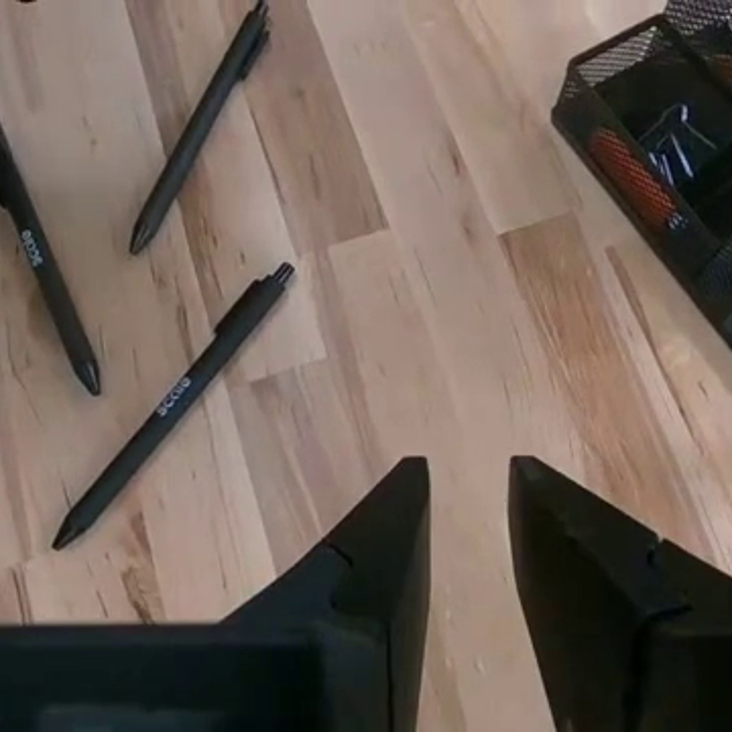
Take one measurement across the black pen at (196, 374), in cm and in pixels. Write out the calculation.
True span: about 14.4 cm
Edge pixels: (54, 548), (287, 263)
Span in the image = sqrt((287 - 54)^2 + (548 - 263)^2) = 368 px
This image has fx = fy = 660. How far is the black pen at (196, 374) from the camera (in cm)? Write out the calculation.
Depth = focal length * true span / span in the image = 660 * 14.4 / 368 = 25.8 cm
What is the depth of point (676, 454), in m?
0.267
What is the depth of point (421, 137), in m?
0.309
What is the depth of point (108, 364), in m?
0.274
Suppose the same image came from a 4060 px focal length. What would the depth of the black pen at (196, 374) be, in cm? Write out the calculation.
Depth = focal length * true span / span in the image = 4060 * 14.4 / 368 = 158.9 cm
